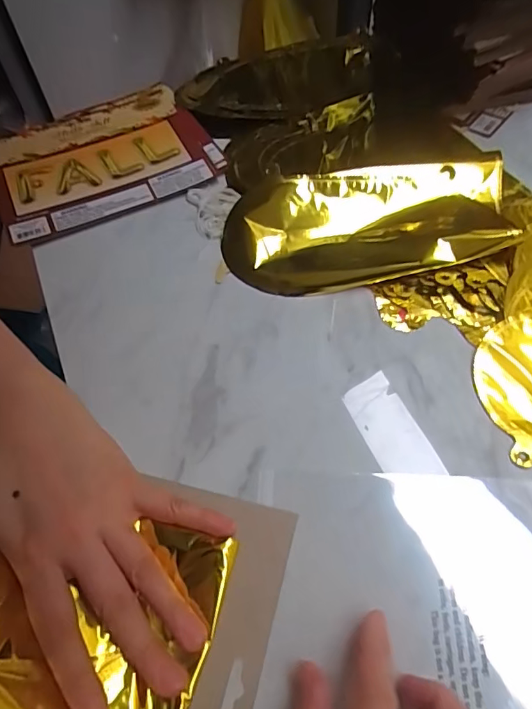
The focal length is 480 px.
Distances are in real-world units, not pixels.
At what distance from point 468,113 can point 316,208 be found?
22.3cm

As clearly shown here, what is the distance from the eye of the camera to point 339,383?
34.4 centimetres

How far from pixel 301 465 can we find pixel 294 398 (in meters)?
0.050

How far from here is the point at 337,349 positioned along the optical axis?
35.6cm

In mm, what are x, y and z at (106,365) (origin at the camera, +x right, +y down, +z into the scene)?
(-119, 8, 357)

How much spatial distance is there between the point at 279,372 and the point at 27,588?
7.99 inches

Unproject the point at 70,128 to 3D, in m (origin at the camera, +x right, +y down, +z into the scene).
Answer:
(-0.206, -0.238, 0.515)

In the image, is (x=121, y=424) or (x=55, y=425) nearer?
(x=55, y=425)

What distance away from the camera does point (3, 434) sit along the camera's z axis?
0.904ft

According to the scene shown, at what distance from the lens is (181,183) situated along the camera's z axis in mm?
462

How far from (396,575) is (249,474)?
10.8 cm

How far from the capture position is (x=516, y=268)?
0.372 metres

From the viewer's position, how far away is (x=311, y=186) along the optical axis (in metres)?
0.416

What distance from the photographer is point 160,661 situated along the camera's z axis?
242 mm

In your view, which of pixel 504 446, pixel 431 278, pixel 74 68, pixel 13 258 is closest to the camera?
pixel 504 446

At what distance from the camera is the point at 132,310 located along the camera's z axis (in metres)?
0.390

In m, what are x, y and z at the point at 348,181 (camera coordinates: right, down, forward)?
(0.072, -0.150, 0.419)

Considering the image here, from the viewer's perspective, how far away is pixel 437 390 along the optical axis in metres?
0.335

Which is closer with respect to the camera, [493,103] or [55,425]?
[55,425]

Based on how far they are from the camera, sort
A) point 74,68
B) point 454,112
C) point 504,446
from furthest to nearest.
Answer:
point 74,68 → point 454,112 → point 504,446

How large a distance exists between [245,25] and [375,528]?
3.523 feet

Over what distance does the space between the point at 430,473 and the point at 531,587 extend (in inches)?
3.22

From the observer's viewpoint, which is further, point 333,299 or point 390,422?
point 333,299
